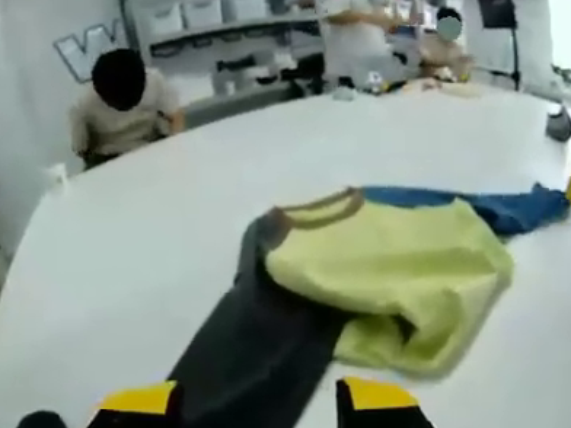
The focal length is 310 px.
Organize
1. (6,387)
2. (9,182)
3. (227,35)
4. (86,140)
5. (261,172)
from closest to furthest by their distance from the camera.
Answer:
1. (6,387)
2. (261,172)
3. (86,140)
4. (9,182)
5. (227,35)

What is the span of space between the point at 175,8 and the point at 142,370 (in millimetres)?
2331

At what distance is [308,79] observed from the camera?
2.447 metres

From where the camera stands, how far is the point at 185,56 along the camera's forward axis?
7.919ft

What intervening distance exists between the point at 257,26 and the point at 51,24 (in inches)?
73.19

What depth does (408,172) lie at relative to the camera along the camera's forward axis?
519mm

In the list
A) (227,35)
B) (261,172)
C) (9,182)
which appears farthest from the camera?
(227,35)

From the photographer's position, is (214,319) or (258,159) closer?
(214,319)

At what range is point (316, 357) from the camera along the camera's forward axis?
0.764ft

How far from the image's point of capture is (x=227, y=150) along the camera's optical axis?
76.0 centimetres

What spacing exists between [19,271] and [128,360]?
14.83 inches

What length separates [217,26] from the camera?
1912mm

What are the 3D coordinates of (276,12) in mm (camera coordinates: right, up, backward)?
(-40, 2080, -2707)

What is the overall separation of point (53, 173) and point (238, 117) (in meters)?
0.683

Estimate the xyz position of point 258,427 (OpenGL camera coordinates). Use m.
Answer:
(-0.016, -0.152, -0.184)

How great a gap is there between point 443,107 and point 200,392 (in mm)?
1137

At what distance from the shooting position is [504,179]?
46.6cm

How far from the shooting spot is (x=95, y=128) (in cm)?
112.8

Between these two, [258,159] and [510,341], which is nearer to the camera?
[510,341]

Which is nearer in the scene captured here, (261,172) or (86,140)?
(261,172)

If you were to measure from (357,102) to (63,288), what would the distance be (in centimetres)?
109.1

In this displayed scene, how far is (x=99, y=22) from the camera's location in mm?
1893

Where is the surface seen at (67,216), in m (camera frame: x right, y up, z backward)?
(-0.485, 0.008, -0.575)
